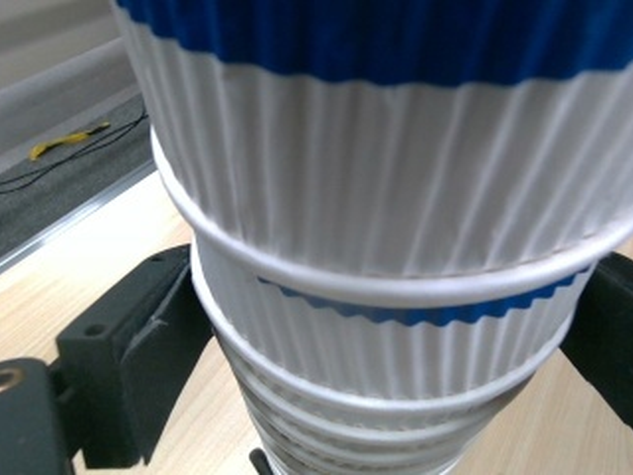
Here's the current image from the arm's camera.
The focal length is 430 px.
> What's the distance from my viewpoint to the point at (58, 70)?
about 63.2 in
> please estimate depth for the point at (103, 242)
about 17.2 in
> What's the distance to the point at (612, 282) from the camera position?
about 2.8 in
> Give the depth of the point at (105, 214) relative to the camera.
about 18.2 in
> is the camera less than 1 in away from the point at (109, 367)
no
